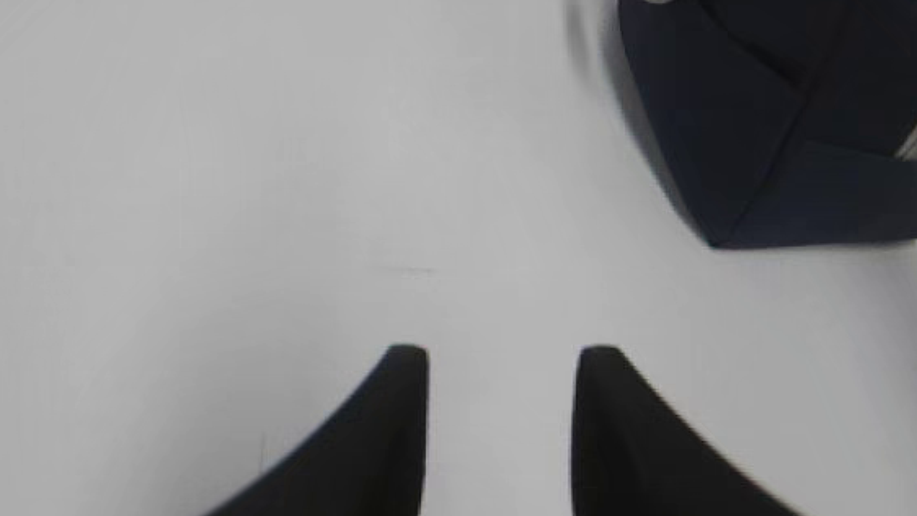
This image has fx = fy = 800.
Which way should you move, and how far in each direction, so you point directly at the bag seen at (816, 15)?
(1) right 13.5 centimeters, then up 2.7 centimeters (2) left 13.5 centimeters, then down 2.7 centimeters (3) left 13.5 centimeters, then up 2.7 centimeters (4) right 13.5 centimeters, then down 2.7 centimeters
-> 1
Would moving the gripper 50 centimeters in its pointing direction leave it still before the bag seen at (816, 15)?
(1) No (2) Yes
-> 1
